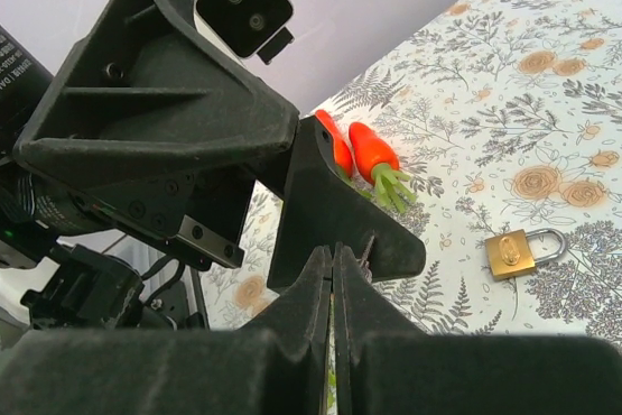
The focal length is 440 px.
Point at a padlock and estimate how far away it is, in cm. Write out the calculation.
Pixel: (510, 256)
Edges: (488, 260), (567, 240)
Span in the image = sqrt((567 - 488)^2 + (260 - 240)^2) = 81 px
Real span: about 5.8 cm
Distance = focal length * real span / span in the image = 440 * 5.8 / 81 = 31.5 cm
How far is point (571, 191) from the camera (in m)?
0.36
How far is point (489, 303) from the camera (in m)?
0.33
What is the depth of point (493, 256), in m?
0.34
